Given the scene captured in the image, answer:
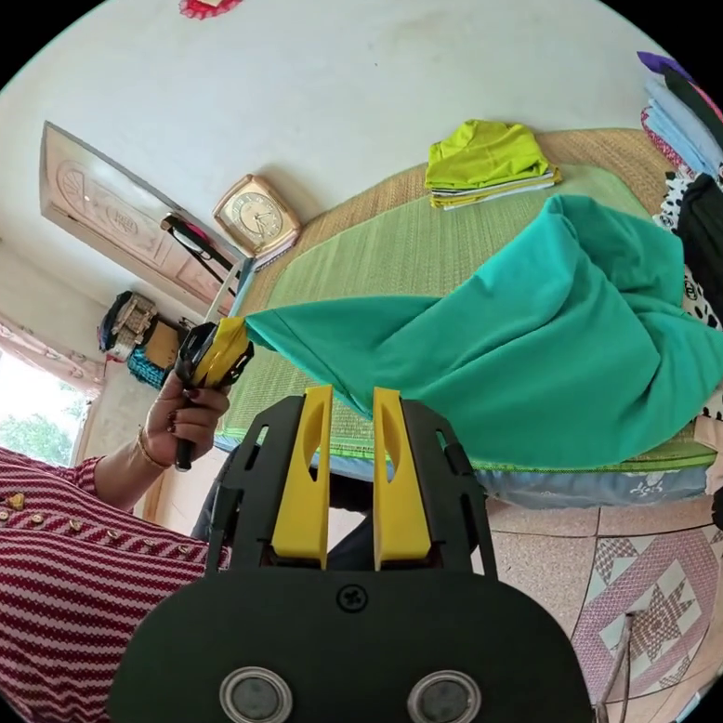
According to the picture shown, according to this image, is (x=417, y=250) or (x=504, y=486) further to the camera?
(x=417, y=250)

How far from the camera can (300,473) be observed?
0.240ft

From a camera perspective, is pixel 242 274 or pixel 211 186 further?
pixel 242 274

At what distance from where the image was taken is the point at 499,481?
28.0 cm

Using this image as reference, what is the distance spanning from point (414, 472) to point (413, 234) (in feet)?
2.14

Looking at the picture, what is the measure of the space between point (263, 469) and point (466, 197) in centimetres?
67.1

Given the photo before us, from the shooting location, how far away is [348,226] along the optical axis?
839 mm

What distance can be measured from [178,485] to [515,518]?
2.71m

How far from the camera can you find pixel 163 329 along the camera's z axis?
6.649 ft

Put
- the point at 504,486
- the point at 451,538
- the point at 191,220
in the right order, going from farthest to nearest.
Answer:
1. the point at 191,220
2. the point at 504,486
3. the point at 451,538

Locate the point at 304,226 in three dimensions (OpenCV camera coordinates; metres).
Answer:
(-0.251, -0.617, 1.089)

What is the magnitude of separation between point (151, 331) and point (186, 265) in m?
0.86

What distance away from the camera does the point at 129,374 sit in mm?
2167

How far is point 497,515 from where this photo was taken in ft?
2.01

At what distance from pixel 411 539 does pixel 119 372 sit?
3.31m

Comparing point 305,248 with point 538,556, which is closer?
point 538,556

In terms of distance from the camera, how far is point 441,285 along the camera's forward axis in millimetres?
477

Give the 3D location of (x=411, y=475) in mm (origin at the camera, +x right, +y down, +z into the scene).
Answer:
(16, 35, 75)

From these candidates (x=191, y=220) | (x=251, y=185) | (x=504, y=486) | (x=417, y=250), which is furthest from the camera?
(x=191, y=220)

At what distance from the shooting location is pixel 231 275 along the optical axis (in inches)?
47.14

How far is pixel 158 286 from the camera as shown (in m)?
1.69

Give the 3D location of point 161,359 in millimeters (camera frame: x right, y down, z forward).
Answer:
(-1862, -82, 2001)

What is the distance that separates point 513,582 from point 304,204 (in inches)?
60.95
